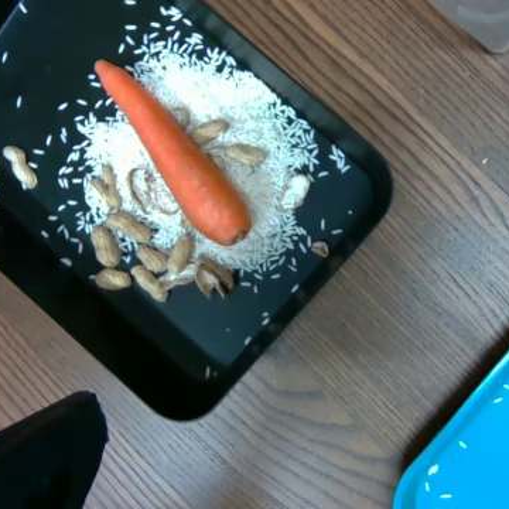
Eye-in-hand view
> To open up the sideways distance to the carrot at (174, 157), should the arm shift right or left as seen by the wrist camera?
Right
> After mirroring the image top-to-bottom, on which side of the gripper, right or left, would the carrot at (174, 157) sit?
Left
